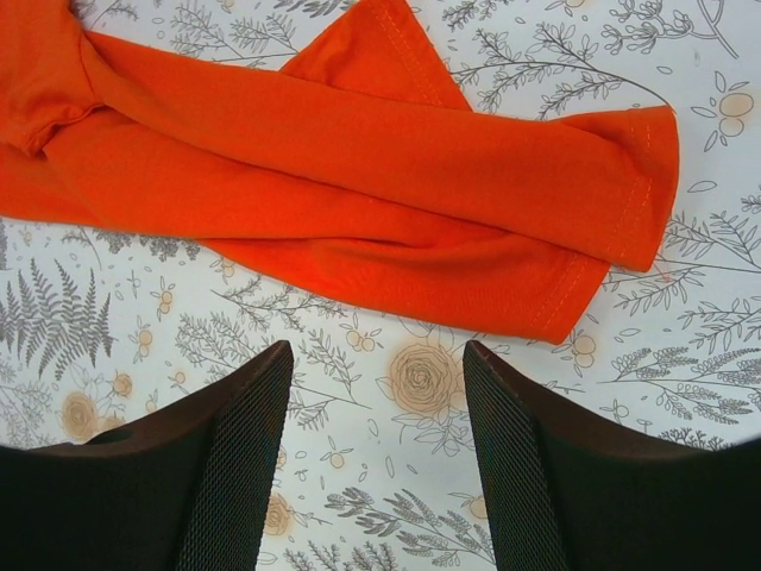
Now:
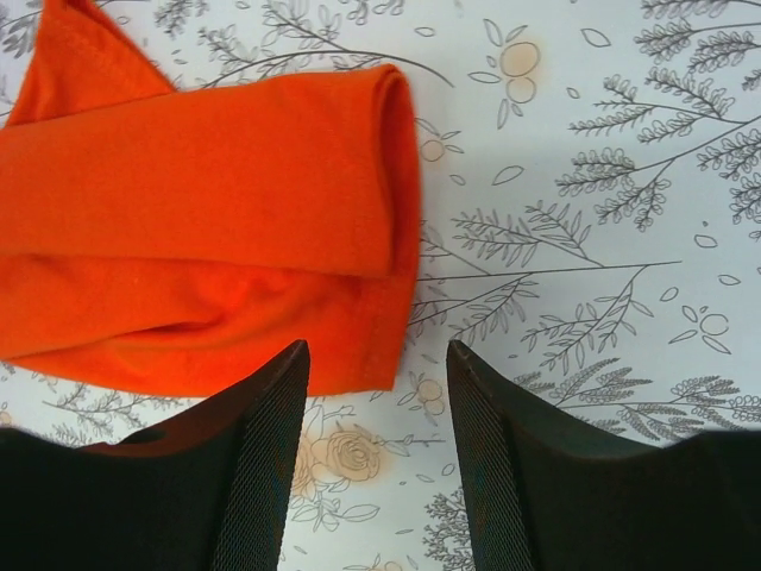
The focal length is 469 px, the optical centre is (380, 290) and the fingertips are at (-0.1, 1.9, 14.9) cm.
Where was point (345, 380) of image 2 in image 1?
[522, 326]
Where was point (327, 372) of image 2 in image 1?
[506, 316]
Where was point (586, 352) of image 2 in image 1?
[733, 339]
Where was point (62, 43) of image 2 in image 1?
[372, 15]
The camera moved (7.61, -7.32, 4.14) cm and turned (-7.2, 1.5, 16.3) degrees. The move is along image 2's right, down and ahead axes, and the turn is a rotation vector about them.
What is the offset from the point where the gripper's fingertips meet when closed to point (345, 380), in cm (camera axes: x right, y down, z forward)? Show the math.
Same point in image 1: (522, 326)
Lens distortion: small
Corrected for the turn = (522, 326) rotated by (7.2, -1.5, -16.3) degrees = (505, 228)
Parallax in x = 505 - 345 = 160 px
Pixels from centre = 505 - 380 = 125 px
Depth = (focal length * move right - pixels from centre * move ahead) / parallax = (469 * 7.61 - 125 * 4.14) / 160 = (3569.09 - 517.5) / 160 = 3051.59 / 160 = 19.1 cm
Right of the camera = (x - centre x) * depth / focal length = (345 - 380) * 19.1 / 469 = -1.4 cm
Down from the camera = (y - centre y) * depth / focal length = (380 - 290) * 19.1 / 469 = 3.7 cm
From the fingertips = (right, down, depth) - fingertips = (-1.4, 3.7, 19.1) - (-0.1, 1.9, 14.9) = (-1.3, 1.8, 4.2) cm
Is that point where the fingertips would close? no
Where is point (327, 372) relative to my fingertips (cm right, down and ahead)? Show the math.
Same point in image 1: (506, 316)
Lens distortion: small
Corrected for the turn = (506, 316) rotated by (7.2, -1.5, -16.3) degrees = (488, 223)
Parallax in x = 488 - 327 = 161 px
Pixels from centre = 488 - 380 = 108 px
Depth = (focal length * move right - pixels from centre * move ahead) / parallax = (469 * 7.61 - 108 * 4.14) / 161 = (3569.09 - 447.12) / 161 = 3121.97 / 161 = 19.4 cm
Right of the camera = (x - centre x) * depth / focal length = (327 - 380) * 19.4 / 469 = -2.2 cm
Down from the camera = (y - centre y) * depth / focal length = (372 - 290) * 19.4 / 469 = 3.4 cm
From the fingertips = (right, down, depth) - fingertips = (-2.2, 3.4, 19.4) - (-0.1, 1.9, 14.9) = (-2.1, 1.5, 4.5) cm
Is that point where the fingertips would close? no
